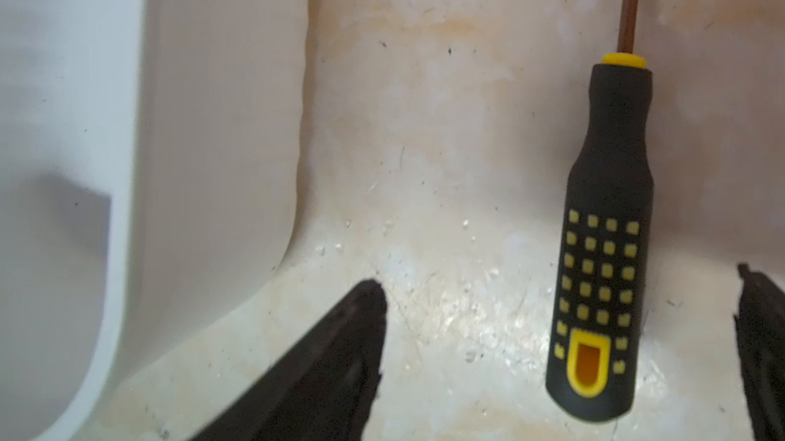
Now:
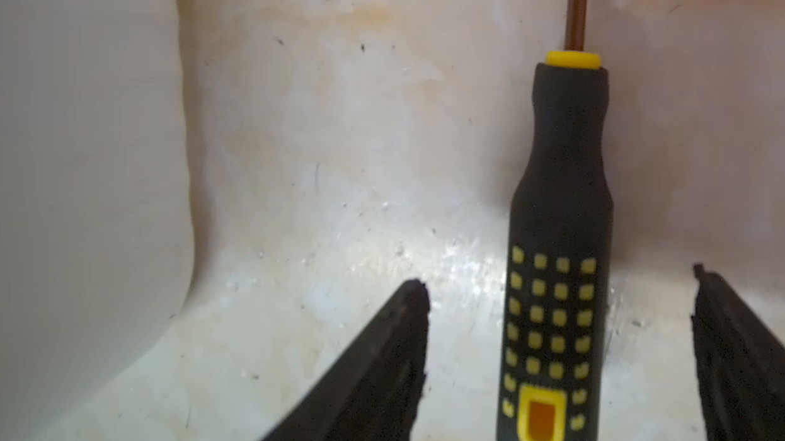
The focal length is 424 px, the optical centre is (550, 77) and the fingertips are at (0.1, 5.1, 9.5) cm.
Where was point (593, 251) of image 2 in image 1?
[638, 216]
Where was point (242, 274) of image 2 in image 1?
[329, 241]
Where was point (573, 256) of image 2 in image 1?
[620, 218]
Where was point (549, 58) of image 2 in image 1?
[603, 59]
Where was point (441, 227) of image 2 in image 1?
[503, 205]
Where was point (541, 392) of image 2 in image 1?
[589, 336]
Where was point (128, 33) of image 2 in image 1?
[277, 28]
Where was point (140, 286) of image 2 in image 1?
[257, 235]
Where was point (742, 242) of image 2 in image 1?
[767, 230]
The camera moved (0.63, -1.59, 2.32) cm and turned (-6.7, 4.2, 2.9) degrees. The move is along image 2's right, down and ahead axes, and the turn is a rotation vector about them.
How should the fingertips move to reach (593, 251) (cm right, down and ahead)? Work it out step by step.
In image 1: (638, 216)
Lens distortion: small
Corrected for the turn = (638, 216) rotated by (6.7, -4.2, -2.9) degrees = (609, 158)
Shift in y = 158 - 251 = -93 px
Pixels from centre = 158 - 77 = 81 px
Depth = (focal length · move down - pixels from centre · move ahead) / shift = (424 · (-1.59) - 81 · 2.32) / (-93) = (-674.16 - 187.92) / (-93) = -862.08 / (-93) = 9.3 cm
Right of the camera ≈ 1.0 cm
Down from the camera ≈ 3.6 cm
From the fingertips = (right, down, depth) - fingertips = (1.0, 3.6, 9.3) - (0.1, 5.1, 9.5) = (0.9, -1.5, -0.2) cm
Is that point where the fingertips would close? maybe
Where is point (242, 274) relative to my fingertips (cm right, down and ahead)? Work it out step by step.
In image 1: (329, 241)
Lens distortion: small
Corrected for the turn = (329, 241) rotated by (6.7, -4.2, -2.9) degrees = (305, 203)
Shift in y = 203 - 274 = -71 px
Pixels from centre = 203 - 77 = 126 px
Depth = (focal length · move down - pixels from centre · move ahead) / shift = (424 · (-1.59) - 126 · 2.32) / (-71) = (-674.16 - 292.32) / (-71) = -966.48 / (-71) = 13.6 cm
Right of the camera ≈ -9.9 cm
Down from the camera ≈ 5.9 cm
From the fingertips = (right, down, depth) - fingertips = (-9.9, 5.9, 13.6) - (0.1, 5.1, 9.5) = (-10.0, 0.8, 4.1) cm
Is that point where the fingertips would close? no
